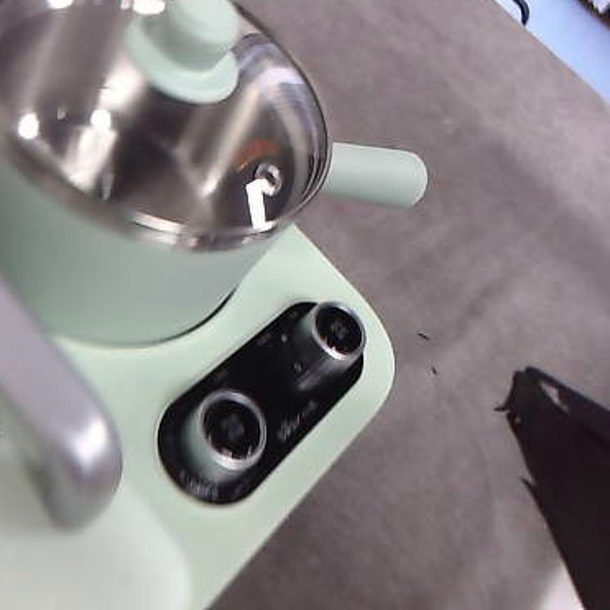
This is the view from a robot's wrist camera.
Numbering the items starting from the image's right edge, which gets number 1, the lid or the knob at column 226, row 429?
the knob
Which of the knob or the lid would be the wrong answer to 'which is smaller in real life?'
the lid
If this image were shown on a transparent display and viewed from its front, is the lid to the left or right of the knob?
left
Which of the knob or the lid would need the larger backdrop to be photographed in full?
the lid
